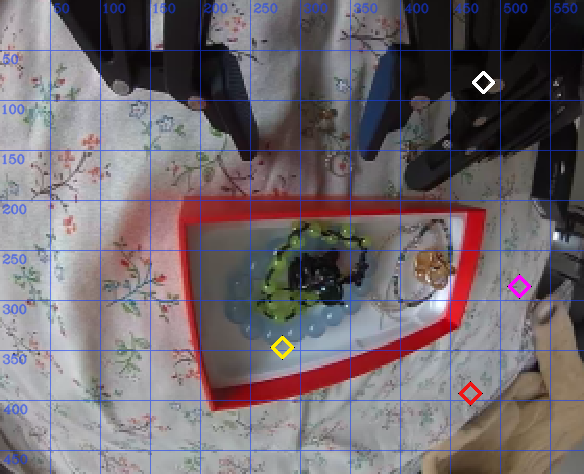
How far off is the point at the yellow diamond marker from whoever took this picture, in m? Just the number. 0.129
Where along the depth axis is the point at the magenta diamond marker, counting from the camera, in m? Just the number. 0.314
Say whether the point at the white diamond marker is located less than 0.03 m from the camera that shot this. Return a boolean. false
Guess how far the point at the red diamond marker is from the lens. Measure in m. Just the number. 0.348
